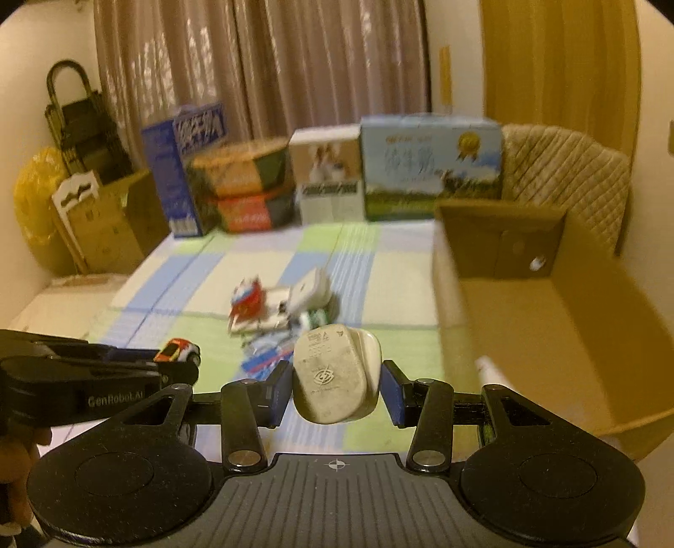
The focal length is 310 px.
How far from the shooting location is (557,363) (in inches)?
12.31

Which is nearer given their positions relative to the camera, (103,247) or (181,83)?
(103,247)

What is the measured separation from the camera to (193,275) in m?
0.548

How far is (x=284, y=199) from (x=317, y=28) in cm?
114.0

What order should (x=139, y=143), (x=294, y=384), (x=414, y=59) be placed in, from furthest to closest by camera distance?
1. (x=139, y=143)
2. (x=414, y=59)
3. (x=294, y=384)

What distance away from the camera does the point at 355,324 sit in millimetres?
415

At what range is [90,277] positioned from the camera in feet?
3.686

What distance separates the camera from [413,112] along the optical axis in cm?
130.9

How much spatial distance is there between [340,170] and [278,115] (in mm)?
1065

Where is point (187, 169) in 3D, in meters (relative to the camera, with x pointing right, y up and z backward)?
(-0.311, 0.256, -0.571)

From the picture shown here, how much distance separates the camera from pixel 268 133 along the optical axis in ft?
4.559

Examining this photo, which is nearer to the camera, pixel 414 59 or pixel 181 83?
pixel 414 59

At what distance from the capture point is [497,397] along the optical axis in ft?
0.260

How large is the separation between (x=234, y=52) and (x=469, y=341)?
64.23 inches

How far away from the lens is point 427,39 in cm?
102.2

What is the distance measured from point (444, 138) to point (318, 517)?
590 mm

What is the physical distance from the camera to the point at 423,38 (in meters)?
1.025

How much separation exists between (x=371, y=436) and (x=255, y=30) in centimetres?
162.5

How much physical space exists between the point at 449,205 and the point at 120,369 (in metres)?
0.395

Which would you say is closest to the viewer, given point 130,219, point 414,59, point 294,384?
point 294,384

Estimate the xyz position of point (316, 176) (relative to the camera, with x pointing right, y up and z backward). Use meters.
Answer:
(-0.038, 0.220, -0.574)

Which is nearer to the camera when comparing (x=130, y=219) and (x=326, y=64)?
(x=130, y=219)

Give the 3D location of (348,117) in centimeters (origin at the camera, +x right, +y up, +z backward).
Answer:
(5.5, 83.5, -135.1)
